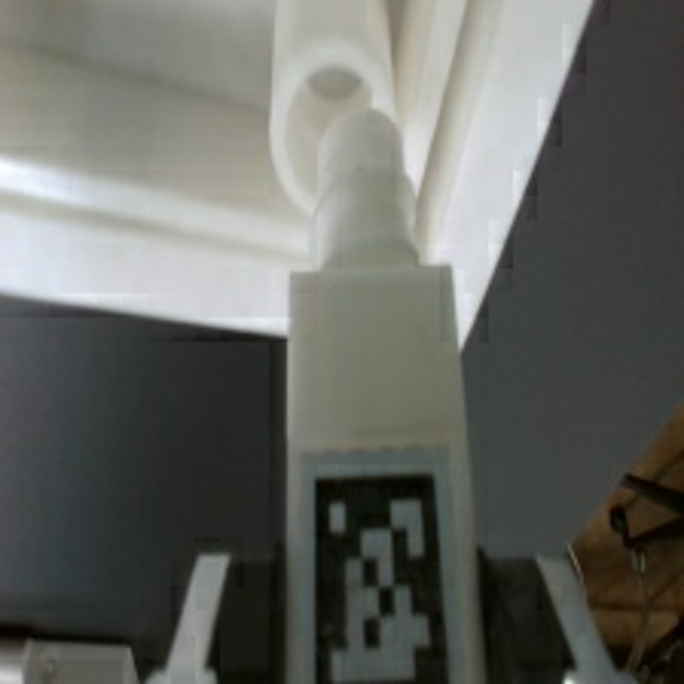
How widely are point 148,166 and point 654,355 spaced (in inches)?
8.60

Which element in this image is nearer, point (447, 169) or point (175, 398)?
point (447, 169)

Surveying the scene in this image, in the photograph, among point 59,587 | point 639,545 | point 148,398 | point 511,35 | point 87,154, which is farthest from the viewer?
point 639,545

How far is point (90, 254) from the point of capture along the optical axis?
142 millimetres

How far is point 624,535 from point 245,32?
5.617ft

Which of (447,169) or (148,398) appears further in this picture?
(148,398)

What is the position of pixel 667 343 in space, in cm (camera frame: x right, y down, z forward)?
(14.5, 0.2, 22.0)

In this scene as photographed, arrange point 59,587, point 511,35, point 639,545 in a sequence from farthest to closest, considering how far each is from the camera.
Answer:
point 639,545 → point 59,587 → point 511,35

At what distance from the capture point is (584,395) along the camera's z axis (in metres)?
0.235

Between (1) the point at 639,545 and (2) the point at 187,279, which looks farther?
(1) the point at 639,545

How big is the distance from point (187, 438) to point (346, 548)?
0.185 meters

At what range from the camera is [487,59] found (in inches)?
4.52

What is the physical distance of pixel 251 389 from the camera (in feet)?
0.730

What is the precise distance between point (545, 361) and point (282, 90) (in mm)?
150

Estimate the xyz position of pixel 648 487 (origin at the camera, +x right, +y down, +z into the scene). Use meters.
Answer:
(0.829, 0.233, 1.329)

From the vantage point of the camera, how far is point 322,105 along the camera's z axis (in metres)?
0.141

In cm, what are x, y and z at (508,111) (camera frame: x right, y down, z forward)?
(4.0, -3.2, 12.1)

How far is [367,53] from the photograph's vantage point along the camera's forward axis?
12.4 centimetres

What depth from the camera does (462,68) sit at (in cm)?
11.8

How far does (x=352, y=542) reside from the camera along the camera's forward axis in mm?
72

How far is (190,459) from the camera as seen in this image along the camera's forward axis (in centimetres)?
24.8

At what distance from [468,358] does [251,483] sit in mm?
122

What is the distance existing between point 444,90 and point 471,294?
4.0cm
